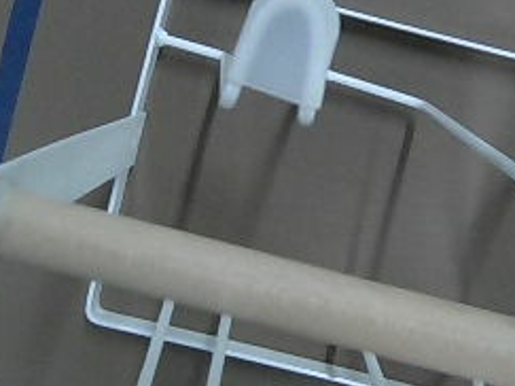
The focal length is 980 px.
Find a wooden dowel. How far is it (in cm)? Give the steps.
Position in the image: (329, 306)
Endpoints: (486, 380), (503, 314)
Size in pixels = √((503 - 486)² + (380 - 314)²) = 68 px
Actual size ≈ 1.3 cm
Distance from the camera = focal length · actual size / size in pixels = 980 · 1.3 / 68 = 18.7 cm
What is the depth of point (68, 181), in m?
0.248
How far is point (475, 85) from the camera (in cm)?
35.6
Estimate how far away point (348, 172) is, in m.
0.358
